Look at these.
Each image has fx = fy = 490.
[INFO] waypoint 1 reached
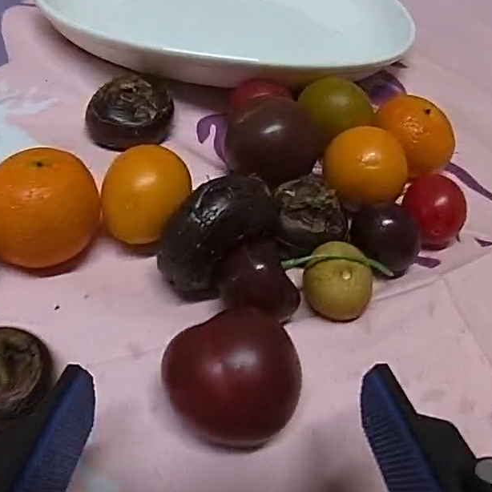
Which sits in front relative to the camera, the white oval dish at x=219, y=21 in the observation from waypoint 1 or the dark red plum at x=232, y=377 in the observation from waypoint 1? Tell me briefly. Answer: The dark red plum, it seems.
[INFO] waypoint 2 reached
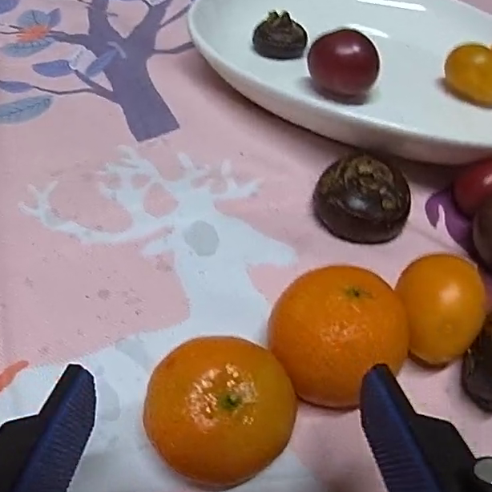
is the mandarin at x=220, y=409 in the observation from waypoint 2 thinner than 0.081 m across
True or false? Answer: True.
